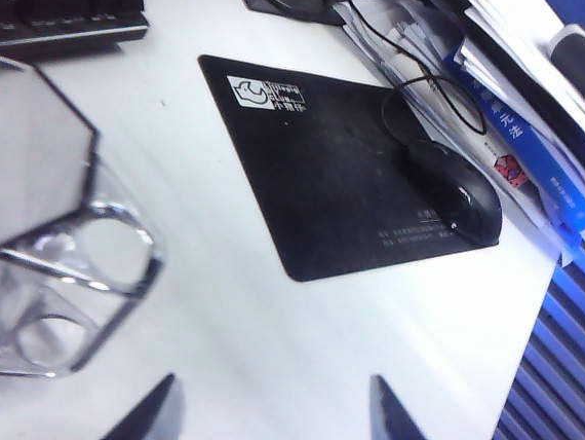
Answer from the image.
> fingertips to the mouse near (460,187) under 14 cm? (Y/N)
N.
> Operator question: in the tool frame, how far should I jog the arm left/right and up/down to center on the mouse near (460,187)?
13.0 cm to the right, 11.4 cm down.
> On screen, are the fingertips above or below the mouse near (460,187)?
Below.
